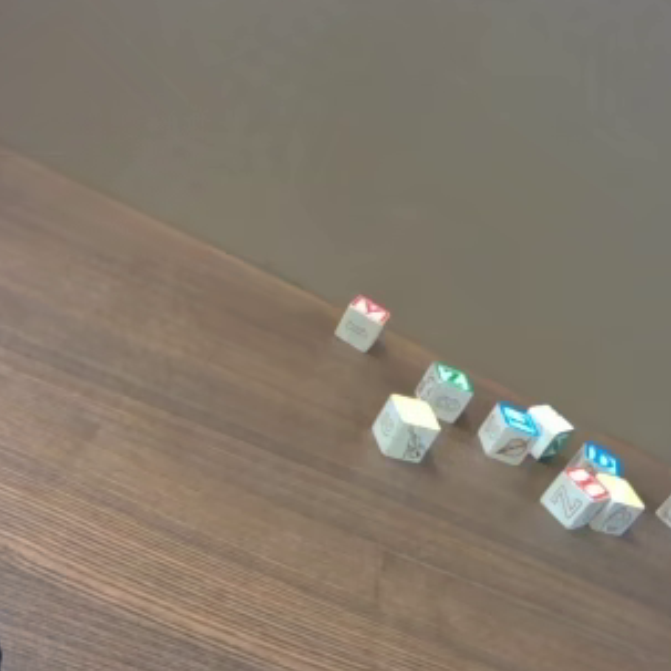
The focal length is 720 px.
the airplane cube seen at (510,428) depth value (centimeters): 52
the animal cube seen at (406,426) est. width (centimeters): 4
